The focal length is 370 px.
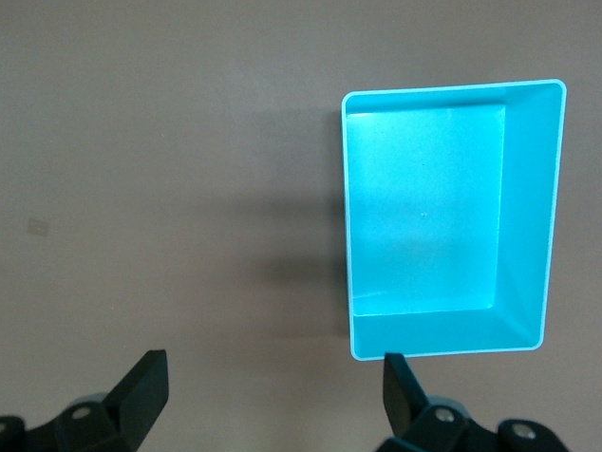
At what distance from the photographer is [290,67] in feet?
1.574

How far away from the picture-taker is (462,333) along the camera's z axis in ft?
1.599

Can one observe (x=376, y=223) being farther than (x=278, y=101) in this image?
Yes

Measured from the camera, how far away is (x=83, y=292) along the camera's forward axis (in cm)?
54.2

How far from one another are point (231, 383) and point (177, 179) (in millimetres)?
323

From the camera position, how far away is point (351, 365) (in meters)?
0.567

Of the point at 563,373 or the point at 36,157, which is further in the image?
the point at 563,373

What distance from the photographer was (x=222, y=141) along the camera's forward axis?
0.499m

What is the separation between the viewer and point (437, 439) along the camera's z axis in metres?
0.094

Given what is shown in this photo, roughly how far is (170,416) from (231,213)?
1.145 ft

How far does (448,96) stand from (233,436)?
1.947ft

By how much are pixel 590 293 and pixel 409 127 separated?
0.375 metres

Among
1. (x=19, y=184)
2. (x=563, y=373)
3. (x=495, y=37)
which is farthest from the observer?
(x=563, y=373)

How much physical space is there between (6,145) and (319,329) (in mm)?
508

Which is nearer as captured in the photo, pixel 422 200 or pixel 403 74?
pixel 403 74

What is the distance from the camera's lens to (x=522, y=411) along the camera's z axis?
0.584 m

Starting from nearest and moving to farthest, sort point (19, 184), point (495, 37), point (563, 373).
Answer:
point (495, 37) < point (19, 184) < point (563, 373)

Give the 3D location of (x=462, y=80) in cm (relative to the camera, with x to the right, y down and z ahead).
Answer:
(21.4, -19.3, 48.3)

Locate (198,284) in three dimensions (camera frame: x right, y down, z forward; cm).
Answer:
(-15.0, 8.6, 54.0)

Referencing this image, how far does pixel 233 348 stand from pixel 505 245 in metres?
0.425

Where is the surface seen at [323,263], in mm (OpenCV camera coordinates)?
(32, 54, 534)

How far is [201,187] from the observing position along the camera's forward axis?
1.677 ft

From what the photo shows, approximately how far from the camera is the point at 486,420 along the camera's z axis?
587 mm
